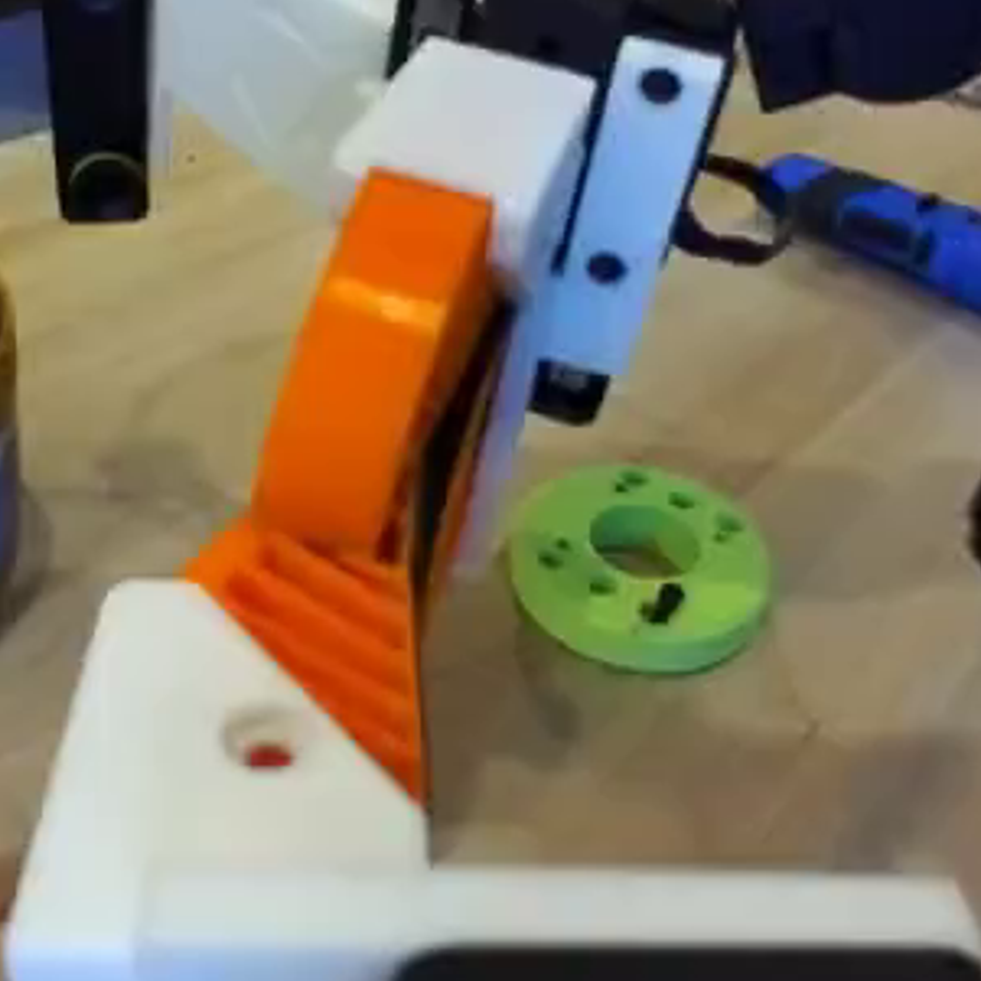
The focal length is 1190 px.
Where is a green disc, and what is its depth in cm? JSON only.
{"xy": [640, 568], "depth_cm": 41.8}
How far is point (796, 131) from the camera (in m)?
0.771
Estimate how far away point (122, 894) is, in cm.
9.4
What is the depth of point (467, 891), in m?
0.088
